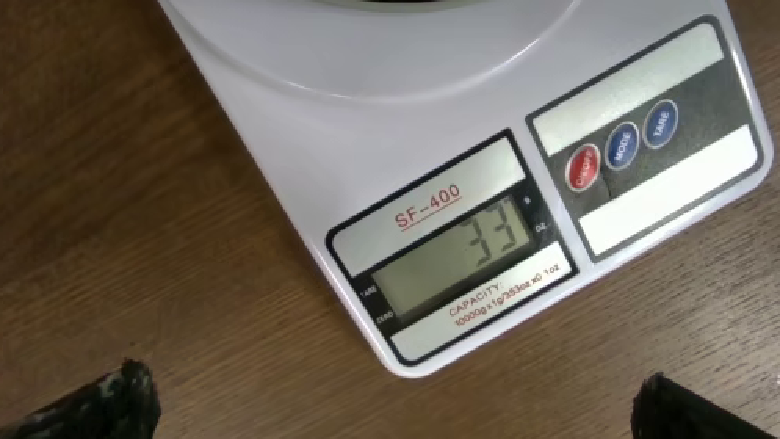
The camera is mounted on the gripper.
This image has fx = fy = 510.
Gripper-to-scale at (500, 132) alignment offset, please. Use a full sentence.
The planar move that aligns the end effector with the scale at (500, 132) is 1.2 inches right and 1.1 inches up.
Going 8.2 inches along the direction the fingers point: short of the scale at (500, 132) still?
No
